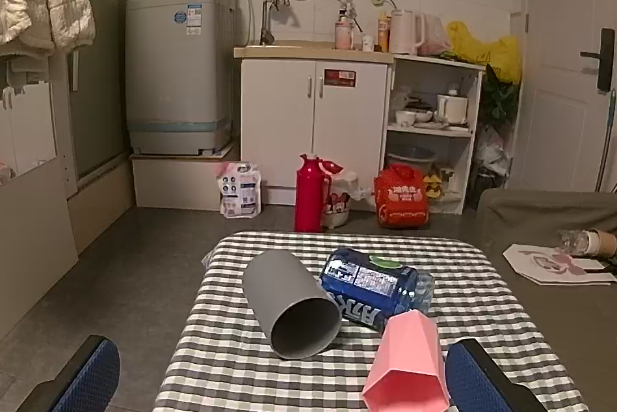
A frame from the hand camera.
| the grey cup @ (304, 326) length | 0.12 metres |
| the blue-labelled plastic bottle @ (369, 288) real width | 0.07 metres |
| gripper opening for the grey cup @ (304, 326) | 0.06 metres |
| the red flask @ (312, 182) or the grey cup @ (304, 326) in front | the grey cup |
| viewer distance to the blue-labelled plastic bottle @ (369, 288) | 0.38 metres |
